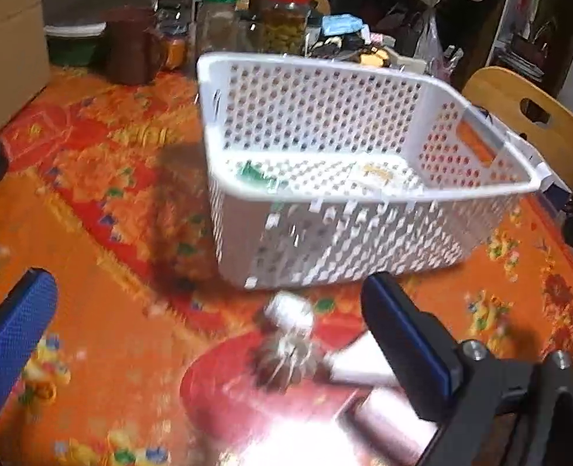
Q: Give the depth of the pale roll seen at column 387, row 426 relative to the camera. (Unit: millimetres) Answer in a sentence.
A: Looking through the camera, the pale roll seen at column 387, row 426 is about 217 millimetres away.
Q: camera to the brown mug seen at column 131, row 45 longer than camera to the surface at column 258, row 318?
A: yes
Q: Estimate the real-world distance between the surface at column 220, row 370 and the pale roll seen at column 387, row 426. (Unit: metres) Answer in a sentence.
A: The vector from the surface at column 220, row 370 to the pale roll seen at column 387, row 426 has a length of 0.126 metres.
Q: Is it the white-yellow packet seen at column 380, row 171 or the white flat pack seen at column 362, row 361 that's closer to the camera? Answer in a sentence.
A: Of the white-yellow packet seen at column 380, row 171 and the white flat pack seen at column 362, row 361, the shallower in depth is the white flat pack.
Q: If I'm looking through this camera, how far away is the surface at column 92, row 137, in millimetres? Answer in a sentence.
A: The distance between the lens and the surface at column 92, row 137 is 384 millimetres.
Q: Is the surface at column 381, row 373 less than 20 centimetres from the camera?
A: no
